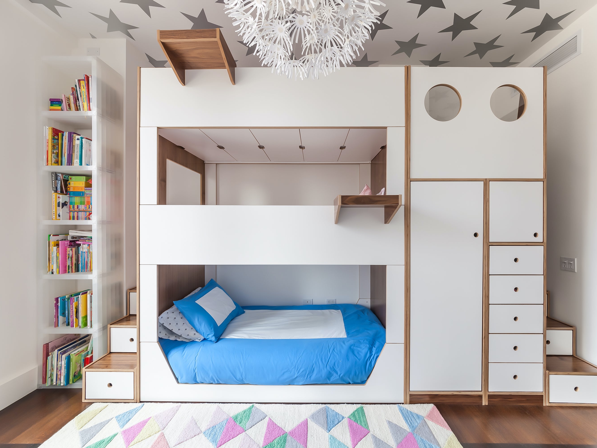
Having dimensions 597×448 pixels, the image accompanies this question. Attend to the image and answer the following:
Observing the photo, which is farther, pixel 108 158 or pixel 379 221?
pixel 108 158

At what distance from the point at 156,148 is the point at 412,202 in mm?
1818

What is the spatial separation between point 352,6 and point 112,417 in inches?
104

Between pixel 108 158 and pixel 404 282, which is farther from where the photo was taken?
pixel 108 158

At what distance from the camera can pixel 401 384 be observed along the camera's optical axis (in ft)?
6.82

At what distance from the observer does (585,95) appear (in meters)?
2.18

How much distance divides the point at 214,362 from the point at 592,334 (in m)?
2.69

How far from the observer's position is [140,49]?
287 centimetres

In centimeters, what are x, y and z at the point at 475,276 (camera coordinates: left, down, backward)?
(-123, 36, -206)

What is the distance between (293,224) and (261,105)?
843mm

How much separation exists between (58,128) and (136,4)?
1205 millimetres

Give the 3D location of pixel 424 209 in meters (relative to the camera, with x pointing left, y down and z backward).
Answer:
(-0.88, -0.10, -2.08)

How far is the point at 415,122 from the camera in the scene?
207 centimetres

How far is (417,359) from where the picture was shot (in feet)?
6.82

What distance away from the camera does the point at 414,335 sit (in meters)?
2.08

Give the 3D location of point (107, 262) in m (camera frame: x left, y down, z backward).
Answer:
(1.54, 0.31, -2.55)

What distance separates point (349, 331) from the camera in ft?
7.54

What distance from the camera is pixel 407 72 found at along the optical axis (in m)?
2.05

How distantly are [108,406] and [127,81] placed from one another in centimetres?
257

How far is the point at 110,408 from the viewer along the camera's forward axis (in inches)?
83.1

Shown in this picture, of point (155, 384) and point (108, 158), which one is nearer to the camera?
point (155, 384)
